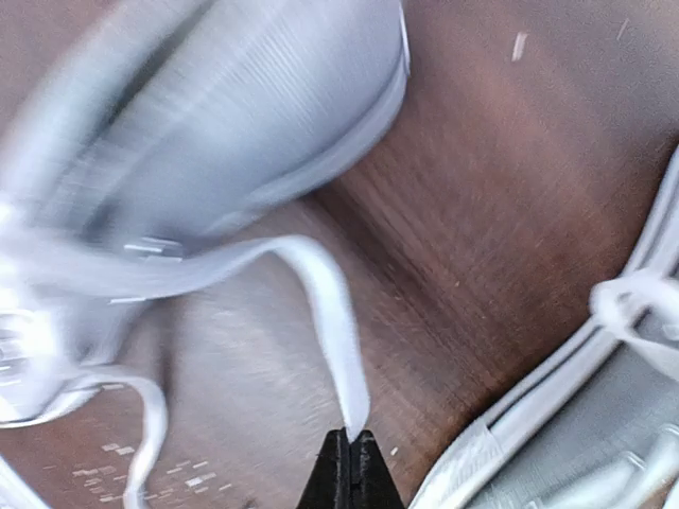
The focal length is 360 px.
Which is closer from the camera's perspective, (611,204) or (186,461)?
(611,204)

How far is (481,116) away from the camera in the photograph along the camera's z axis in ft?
0.356

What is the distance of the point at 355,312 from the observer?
12.3 cm

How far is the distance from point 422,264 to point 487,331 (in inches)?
1.43

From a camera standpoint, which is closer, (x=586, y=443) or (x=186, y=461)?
(x=586, y=443)

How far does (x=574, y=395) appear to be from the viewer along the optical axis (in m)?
0.096

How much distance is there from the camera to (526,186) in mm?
112

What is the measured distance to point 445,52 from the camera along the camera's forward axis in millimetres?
105

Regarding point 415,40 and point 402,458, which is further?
point 402,458

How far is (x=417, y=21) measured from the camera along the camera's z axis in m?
0.103

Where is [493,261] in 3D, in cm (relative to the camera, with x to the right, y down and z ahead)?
(5.2, 0.3, 11.8)

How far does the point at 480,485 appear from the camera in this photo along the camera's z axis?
10.1 cm

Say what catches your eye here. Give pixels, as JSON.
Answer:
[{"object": "white lace", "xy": [331, 308]}, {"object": "blurred shoe", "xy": [244, 117]}]

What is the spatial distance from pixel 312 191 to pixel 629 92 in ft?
0.433

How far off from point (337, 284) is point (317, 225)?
21mm

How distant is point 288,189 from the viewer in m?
0.113

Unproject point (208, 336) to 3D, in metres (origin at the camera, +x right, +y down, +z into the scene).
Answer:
(-0.052, 0.032, 0.128)

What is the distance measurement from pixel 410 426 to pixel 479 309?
56 mm
